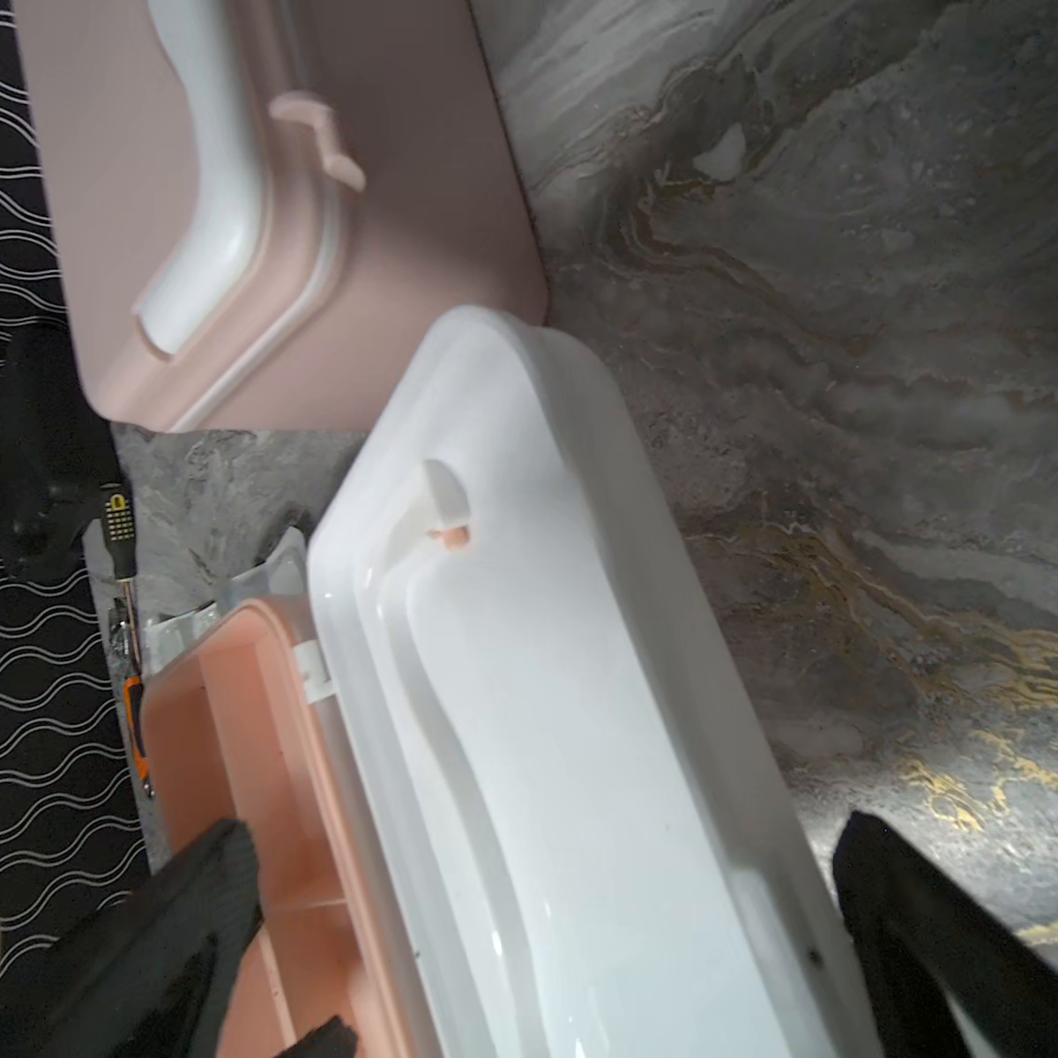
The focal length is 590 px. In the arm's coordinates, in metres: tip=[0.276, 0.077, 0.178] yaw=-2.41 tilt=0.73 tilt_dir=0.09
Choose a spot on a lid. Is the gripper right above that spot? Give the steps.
Lid: at (194, 156)
Spot straight below the gripper: (809, 641)
Error right in the picture ≈ -0.141 m
Error up in the picture ≈ 0.147 m
Picture right, in the arm's axes = (cos(yaw), sin(yaw)) = (cos(-2.41), sin(-2.41)) = (-0.744, -0.668)
Picture up, in the arm's axes = (-sin(yaw), cos(yaw)) = (0.668, -0.744)
Move = error right * picture right + error up * picture up = -0.141 * (-0.744, -0.668) + 0.147 * (0.668, -0.744) = (0.203, -0.015) m
Target = tip + move = (0.276, 0.077) + (0.203, -0.015) = (0.479, 0.062) m
Distance to move = sqrt(0.203^2 + (-0.015)^2) = 0.204 m
Lined up (within 0.02 m)? 0.204 >= 0.02, so no
